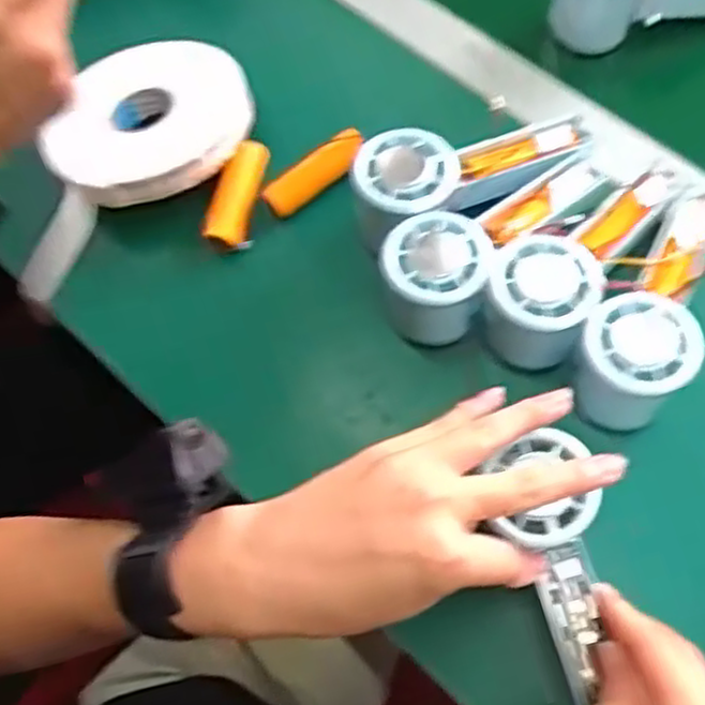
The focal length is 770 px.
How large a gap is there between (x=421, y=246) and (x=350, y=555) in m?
0.180

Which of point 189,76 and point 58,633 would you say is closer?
point 58,633

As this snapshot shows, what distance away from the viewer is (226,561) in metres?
0.331

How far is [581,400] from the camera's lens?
16.70 inches

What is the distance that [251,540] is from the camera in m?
0.332

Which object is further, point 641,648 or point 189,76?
point 189,76

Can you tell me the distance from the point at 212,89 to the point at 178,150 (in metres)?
0.059

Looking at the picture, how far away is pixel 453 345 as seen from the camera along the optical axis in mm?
456

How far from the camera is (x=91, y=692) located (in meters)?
0.576

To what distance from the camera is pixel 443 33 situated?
0.556 m

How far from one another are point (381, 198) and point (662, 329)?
170mm

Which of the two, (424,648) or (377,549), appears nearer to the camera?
(377,549)

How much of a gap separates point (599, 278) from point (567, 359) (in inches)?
2.02

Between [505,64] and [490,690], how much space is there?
0.407m

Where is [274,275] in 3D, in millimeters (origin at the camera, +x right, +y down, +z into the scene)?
(-53, -54, 559)

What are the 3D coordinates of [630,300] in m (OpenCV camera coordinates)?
(0.147, -0.027, 0.393)

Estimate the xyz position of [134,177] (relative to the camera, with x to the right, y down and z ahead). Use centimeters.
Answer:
(-13.1, -10.7, 48.8)

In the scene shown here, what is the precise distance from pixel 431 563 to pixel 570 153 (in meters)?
0.276

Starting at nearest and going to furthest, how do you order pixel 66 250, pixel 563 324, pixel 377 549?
pixel 377 549, pixel 563 324, pixel 66 250

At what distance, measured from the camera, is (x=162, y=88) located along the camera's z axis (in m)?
0.528

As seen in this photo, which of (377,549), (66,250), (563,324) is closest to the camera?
(377,549)

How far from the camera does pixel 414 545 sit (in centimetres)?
30.8

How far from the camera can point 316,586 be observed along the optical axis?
1.044 ft
